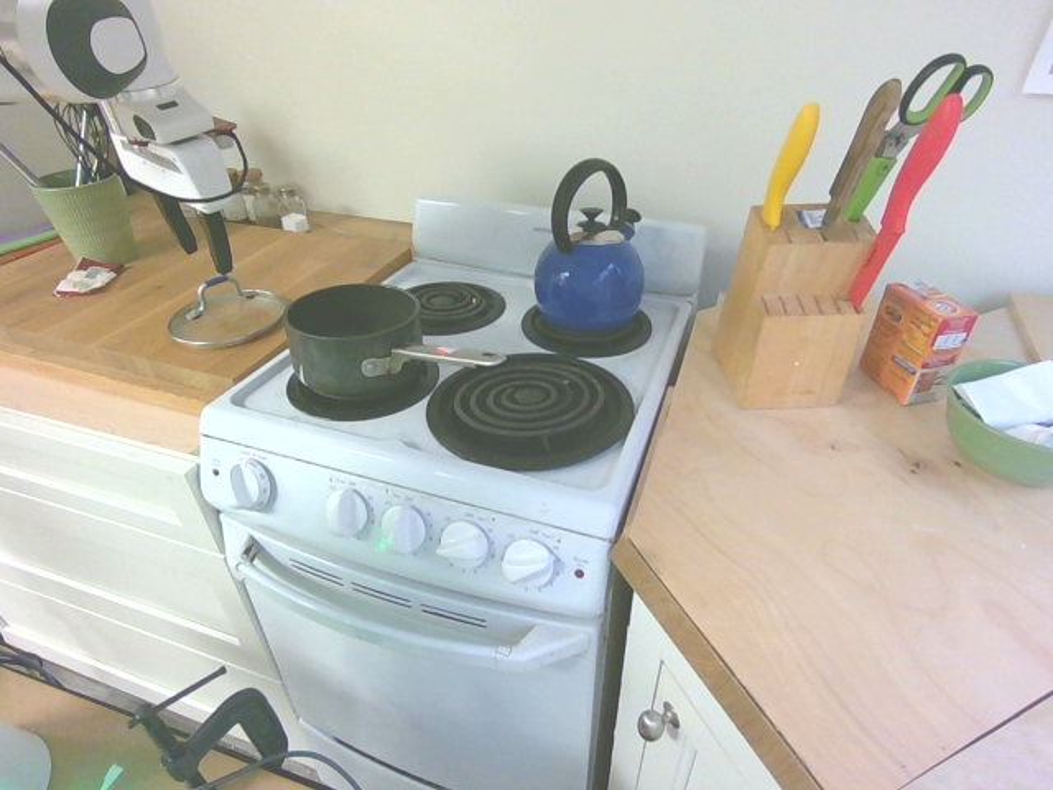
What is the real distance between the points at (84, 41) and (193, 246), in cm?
31.5
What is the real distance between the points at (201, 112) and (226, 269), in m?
0.193
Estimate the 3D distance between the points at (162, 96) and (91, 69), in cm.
11.0
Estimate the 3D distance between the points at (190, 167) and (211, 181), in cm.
2.6
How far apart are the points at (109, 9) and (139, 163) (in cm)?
21.4
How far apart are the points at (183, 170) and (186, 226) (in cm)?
17.5
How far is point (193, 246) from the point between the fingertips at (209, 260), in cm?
4.1
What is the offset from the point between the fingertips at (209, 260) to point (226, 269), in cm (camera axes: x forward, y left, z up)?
-2.8, -3.5, -1.6
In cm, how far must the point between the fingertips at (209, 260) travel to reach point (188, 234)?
4.8
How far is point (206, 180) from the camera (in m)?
0.701
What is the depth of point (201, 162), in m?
0.693
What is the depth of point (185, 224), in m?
0.837
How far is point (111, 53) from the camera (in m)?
0.593
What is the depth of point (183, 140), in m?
0.686
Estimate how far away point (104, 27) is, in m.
0.583
